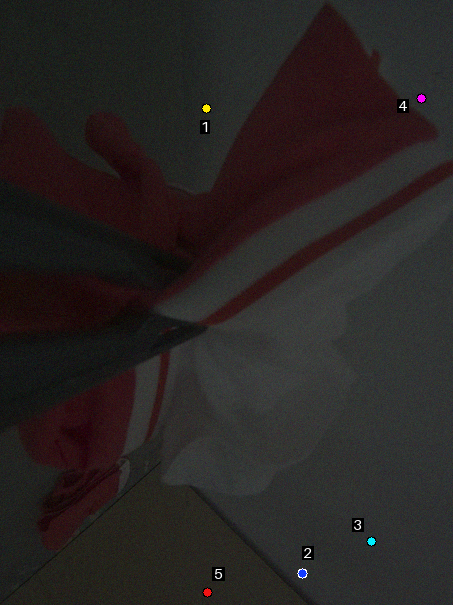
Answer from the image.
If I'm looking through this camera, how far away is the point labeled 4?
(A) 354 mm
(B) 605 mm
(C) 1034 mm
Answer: A
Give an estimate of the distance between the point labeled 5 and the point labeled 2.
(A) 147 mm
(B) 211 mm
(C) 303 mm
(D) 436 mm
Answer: C
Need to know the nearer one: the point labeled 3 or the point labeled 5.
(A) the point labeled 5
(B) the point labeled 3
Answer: B
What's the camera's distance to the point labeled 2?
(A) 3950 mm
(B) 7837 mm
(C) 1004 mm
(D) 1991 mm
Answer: C
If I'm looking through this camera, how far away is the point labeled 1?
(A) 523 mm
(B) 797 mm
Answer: A
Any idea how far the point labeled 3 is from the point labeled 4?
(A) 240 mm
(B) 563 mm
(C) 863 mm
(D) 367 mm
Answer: C
